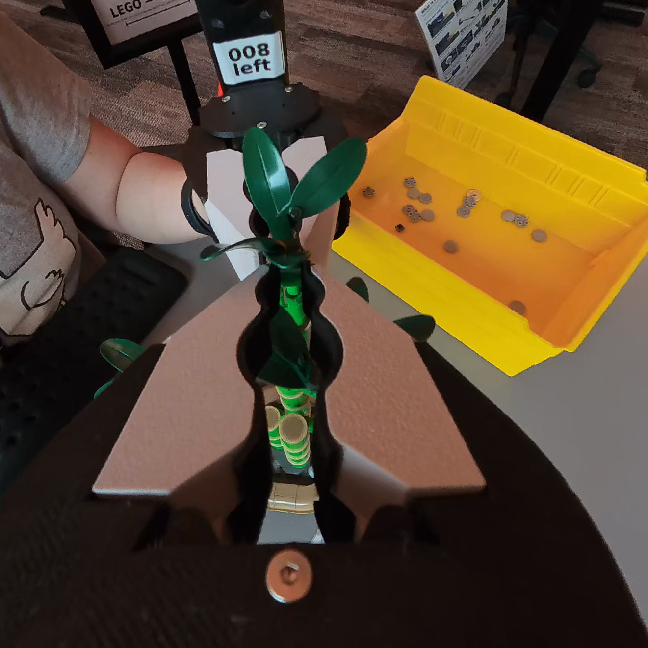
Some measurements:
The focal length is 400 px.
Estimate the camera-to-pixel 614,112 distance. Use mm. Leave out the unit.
1615
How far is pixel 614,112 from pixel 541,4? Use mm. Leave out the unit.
516
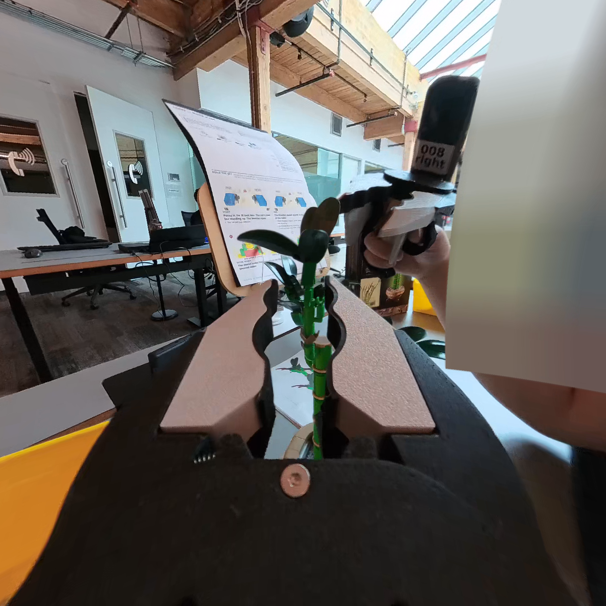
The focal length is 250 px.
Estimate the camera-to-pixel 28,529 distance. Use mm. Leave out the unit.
213
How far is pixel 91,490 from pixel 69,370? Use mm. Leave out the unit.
2236
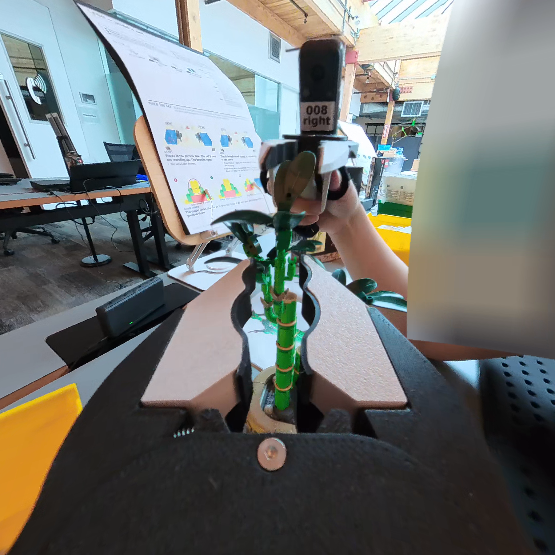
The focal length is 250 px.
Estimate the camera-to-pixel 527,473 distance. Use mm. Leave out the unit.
242
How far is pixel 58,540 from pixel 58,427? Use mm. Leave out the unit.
256
